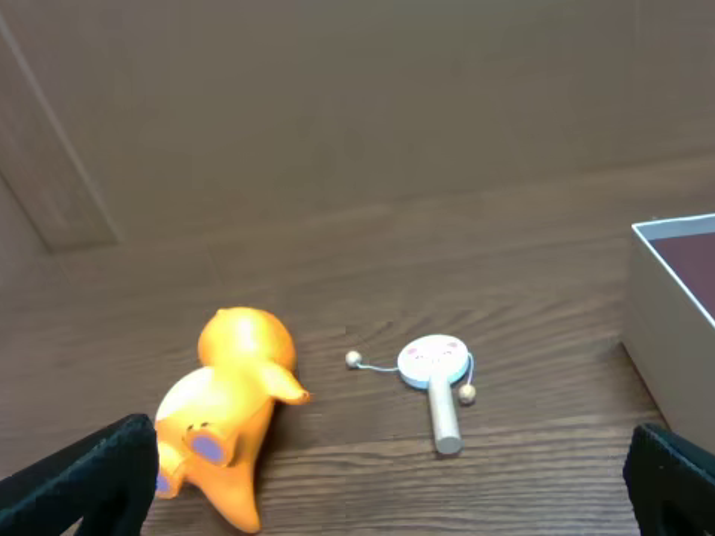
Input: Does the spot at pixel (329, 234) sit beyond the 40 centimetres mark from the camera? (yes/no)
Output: yes
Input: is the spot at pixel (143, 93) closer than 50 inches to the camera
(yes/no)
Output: yes
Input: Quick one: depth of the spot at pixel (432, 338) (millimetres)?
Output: approximately 348 millimetres
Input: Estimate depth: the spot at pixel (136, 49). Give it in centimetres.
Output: approximately 54.4 centimetres
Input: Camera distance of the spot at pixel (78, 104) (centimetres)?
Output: approximately 58.3 centimetres
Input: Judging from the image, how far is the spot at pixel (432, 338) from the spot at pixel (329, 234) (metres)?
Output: approximately 0.253 metres
